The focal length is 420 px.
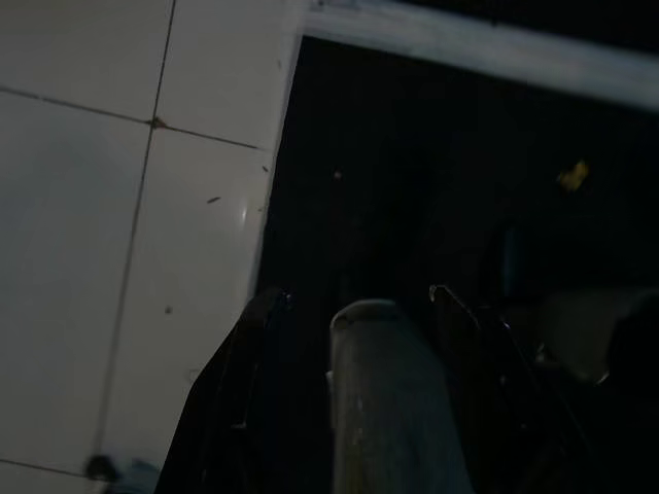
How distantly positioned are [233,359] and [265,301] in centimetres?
2.0

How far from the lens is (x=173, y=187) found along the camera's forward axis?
2.043 feet

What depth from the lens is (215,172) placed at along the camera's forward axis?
2.038 ft

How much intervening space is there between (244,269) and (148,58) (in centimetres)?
33.1

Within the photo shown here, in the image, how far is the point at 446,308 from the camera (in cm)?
10.3

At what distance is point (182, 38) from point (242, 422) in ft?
2.129

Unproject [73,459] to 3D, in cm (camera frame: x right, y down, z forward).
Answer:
(-40.8, 35.2, 66.4)

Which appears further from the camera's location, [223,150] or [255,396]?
[223,150]

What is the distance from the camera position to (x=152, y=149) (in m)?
0.617

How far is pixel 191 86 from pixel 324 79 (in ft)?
0.632

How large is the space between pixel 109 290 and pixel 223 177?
0.808ft

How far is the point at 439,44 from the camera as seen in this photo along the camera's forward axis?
0.624m

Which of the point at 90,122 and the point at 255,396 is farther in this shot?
the point at 90,122

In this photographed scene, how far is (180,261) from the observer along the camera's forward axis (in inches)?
25.00

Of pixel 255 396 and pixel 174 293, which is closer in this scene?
pixel 255 396

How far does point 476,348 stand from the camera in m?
0.084

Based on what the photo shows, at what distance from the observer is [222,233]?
63.1 centimetres

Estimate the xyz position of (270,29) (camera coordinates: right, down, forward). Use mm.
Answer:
(-87, -296, 598)

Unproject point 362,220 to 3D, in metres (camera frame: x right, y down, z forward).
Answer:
(0.047, -0.027, 0.632)

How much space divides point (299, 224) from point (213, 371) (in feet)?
1.826

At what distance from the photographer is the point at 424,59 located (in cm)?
62.2
